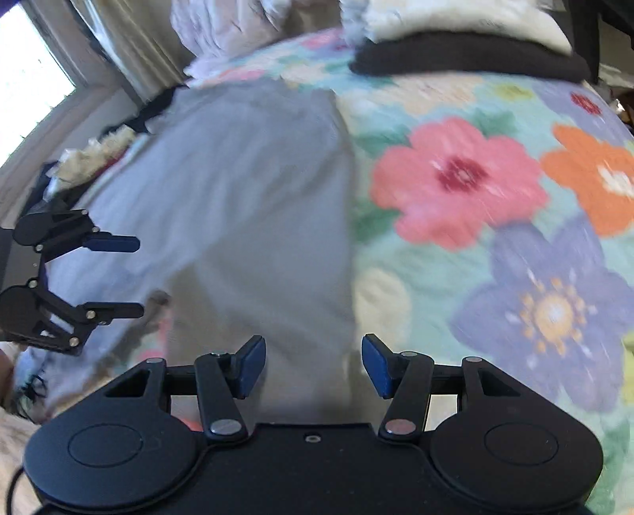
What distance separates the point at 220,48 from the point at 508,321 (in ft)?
3.579

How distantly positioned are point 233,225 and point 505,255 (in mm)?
237

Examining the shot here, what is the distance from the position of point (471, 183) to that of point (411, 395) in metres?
0.206

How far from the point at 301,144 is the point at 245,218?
0.381 feet

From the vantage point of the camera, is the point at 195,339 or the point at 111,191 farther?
the point at 111,191

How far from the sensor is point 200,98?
55.5 cm

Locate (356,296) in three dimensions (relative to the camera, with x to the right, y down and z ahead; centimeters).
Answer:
(2.9, 1.4, 19.4)

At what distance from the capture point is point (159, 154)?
1.587 feet

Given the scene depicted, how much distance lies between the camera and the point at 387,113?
0.983 feet

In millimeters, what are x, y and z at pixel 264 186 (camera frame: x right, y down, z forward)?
(-49, -92, 294)

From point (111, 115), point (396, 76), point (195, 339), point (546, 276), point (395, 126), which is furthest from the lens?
point (111, 115)

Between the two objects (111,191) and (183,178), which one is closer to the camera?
(183,178)

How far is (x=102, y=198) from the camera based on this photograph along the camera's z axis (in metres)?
0.500

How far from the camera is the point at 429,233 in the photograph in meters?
0.200

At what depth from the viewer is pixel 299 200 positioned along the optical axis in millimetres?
262

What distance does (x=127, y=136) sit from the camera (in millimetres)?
659

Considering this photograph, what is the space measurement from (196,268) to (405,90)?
33.7 cm

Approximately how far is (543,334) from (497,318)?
3.3cm

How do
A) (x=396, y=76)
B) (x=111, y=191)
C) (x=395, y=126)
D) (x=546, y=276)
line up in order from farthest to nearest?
(x=111, y=191), (x=396, y=76), (x=395, y=126), (x=546, y=276)

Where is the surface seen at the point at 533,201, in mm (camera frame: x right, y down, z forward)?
(174, -58, 179)

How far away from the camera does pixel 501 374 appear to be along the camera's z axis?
0.243ft

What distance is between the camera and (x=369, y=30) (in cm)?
32.5

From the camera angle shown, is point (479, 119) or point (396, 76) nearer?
point (479, 119)
